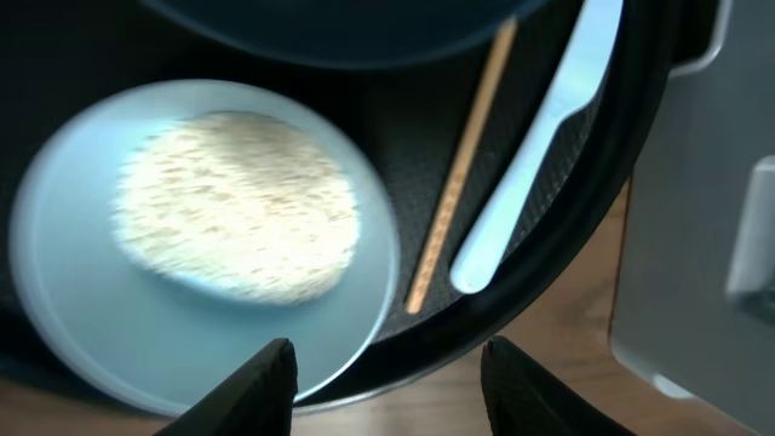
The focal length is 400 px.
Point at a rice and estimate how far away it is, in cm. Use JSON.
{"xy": [235, 216], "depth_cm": 16.6}
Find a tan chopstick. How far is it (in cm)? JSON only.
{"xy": [475, 126], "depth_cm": 17.7}
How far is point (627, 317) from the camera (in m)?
0.219
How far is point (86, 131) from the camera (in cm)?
11.7
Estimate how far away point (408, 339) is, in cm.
19.7
